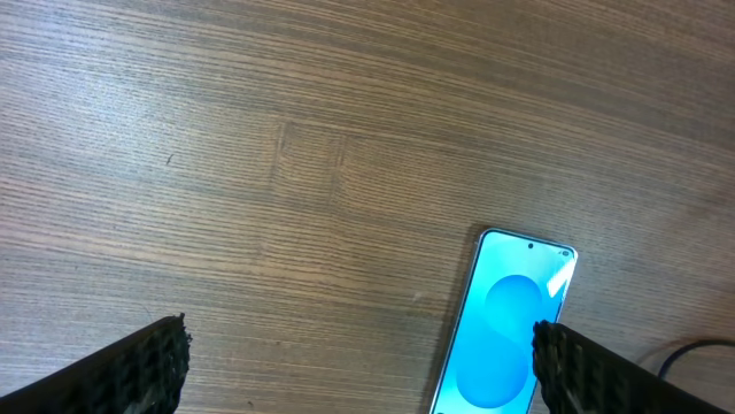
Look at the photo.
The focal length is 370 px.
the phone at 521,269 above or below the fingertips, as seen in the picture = Above.
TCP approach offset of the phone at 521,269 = 13.3 centimeters.
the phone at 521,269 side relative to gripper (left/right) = Right.
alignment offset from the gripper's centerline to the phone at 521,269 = Right by 10.3 centimeters, down by 7.3 centimeters.
